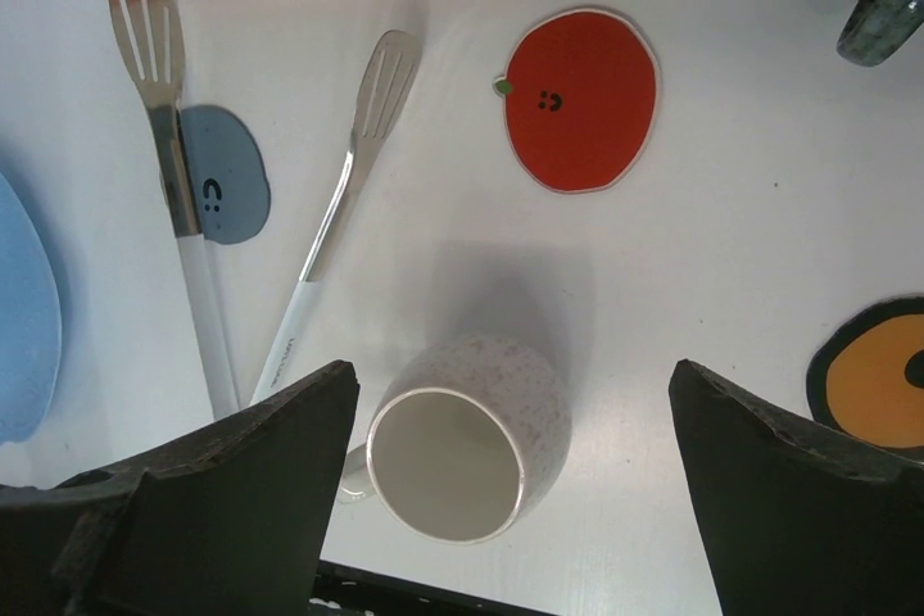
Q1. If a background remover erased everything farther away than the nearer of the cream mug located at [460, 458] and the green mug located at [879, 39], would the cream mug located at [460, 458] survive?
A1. no

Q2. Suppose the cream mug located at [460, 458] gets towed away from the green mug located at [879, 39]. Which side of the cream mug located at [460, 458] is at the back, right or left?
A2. right

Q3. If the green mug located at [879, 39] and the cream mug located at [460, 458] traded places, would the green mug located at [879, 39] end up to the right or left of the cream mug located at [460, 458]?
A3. left

